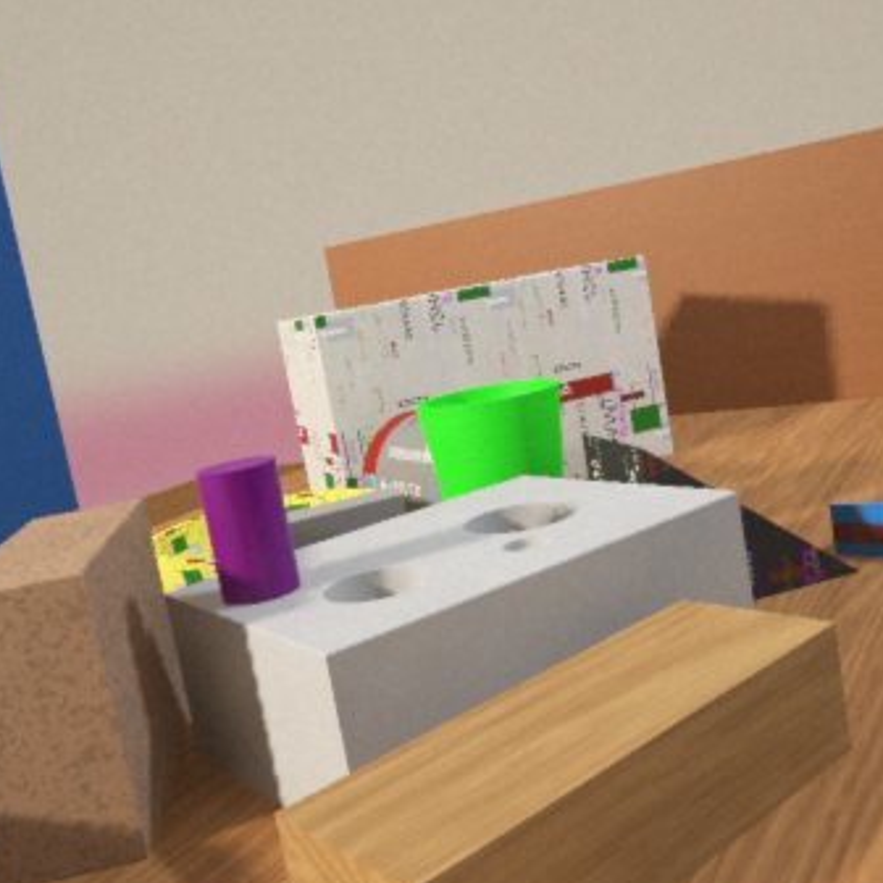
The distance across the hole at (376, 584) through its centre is 3.4 cm.
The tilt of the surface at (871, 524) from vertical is 0 degrees.
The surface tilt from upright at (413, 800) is 90 degrees.
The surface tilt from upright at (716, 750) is 0 degrees.
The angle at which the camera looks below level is 9 degrees.
